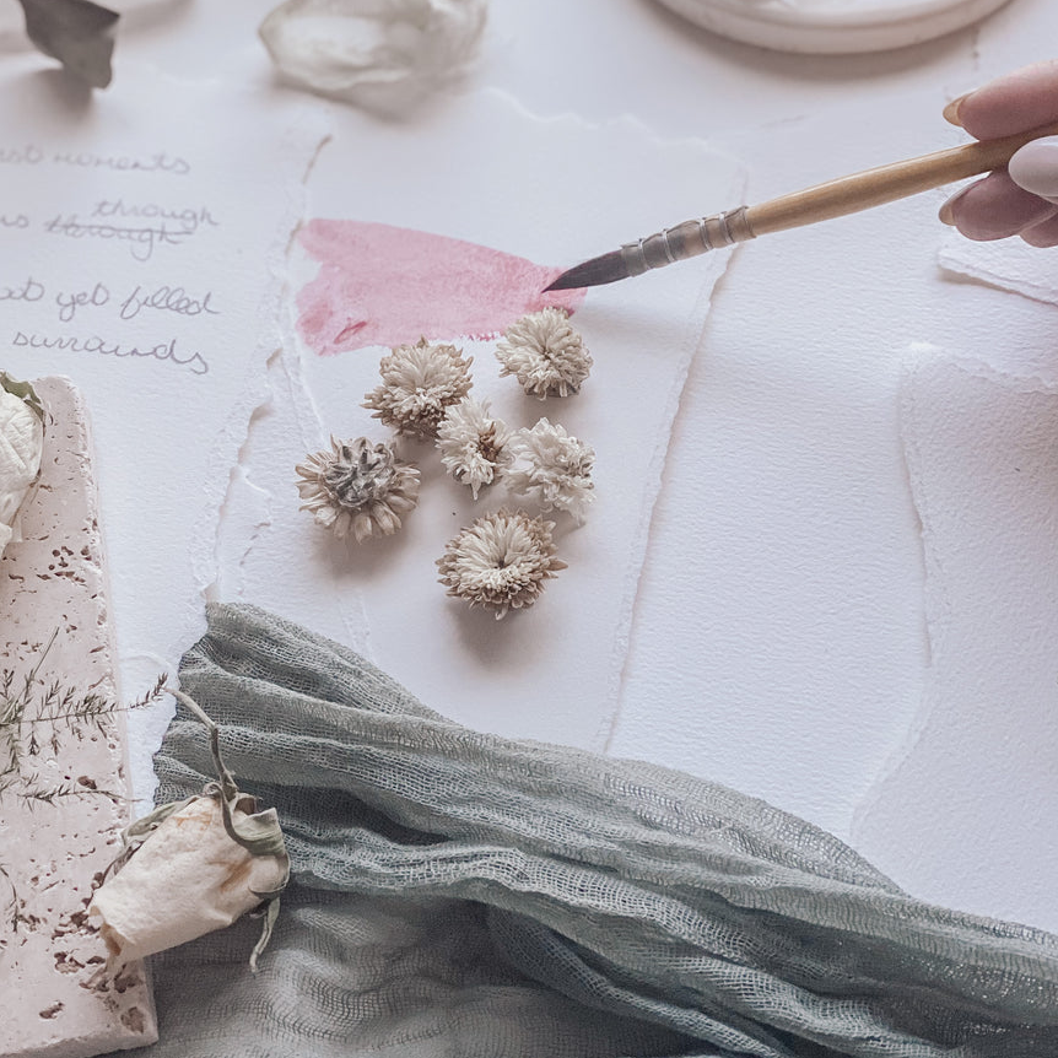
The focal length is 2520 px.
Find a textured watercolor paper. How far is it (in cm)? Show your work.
Pixel: (619, 405)
Edges: (435, 702), (522, 113)
Size in the image = sqrt((522 - 435)**2 + (702 - 113)**2) = 595 px
Real size ~ 13.5 cm
Depth = focal length * real size / size in the image = 2520 * 13.5 / 595 = 57.2 cm
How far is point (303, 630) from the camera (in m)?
0.540
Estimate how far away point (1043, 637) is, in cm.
53.5
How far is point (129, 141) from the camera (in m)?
0.615
